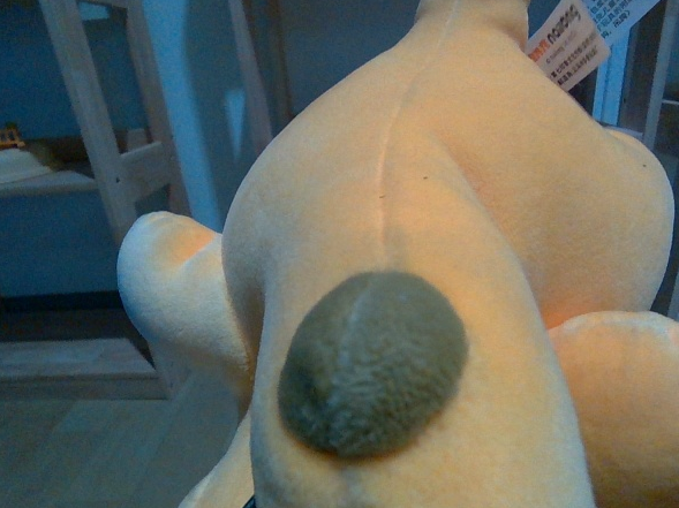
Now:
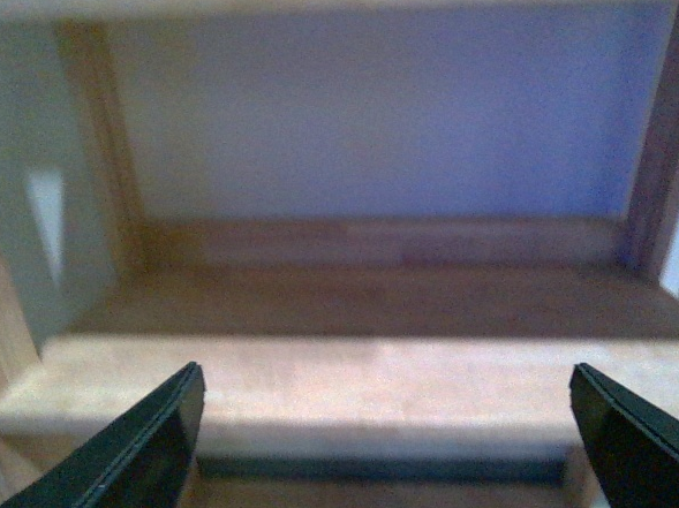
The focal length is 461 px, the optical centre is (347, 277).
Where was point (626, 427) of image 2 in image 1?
on the gripper
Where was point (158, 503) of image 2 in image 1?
on the gripper
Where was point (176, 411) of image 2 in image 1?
on the gripper
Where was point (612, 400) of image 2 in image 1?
on the gripper
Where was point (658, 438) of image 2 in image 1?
on the gripper
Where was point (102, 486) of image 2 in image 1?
on the gripper
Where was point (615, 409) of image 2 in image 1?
on the gripper
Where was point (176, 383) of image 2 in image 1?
on the gripper
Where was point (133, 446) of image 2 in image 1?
on the gripper
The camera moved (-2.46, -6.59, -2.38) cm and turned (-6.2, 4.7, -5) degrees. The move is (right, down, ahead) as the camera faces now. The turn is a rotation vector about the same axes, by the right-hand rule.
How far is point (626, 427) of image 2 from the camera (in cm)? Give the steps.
Same point in image 1: it moves with the camera, so can't triangulate
Depth ≈ 8.2 cm
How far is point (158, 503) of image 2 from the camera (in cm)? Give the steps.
Same point in image 1: it moves with the camera, so can't triangulate
Depth ≈ 8.1 cm
